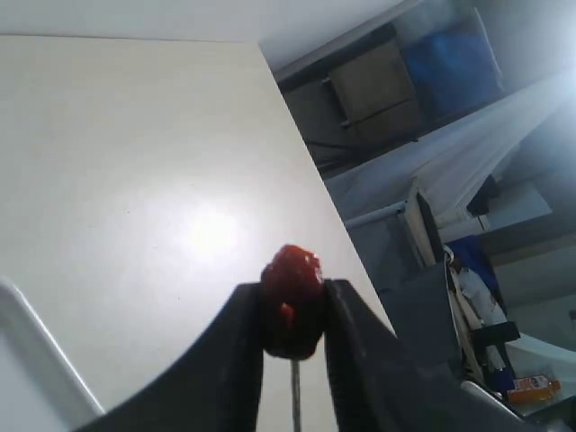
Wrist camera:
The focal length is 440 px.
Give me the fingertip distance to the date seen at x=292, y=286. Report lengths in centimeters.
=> Approximately 1.2 centimeters.
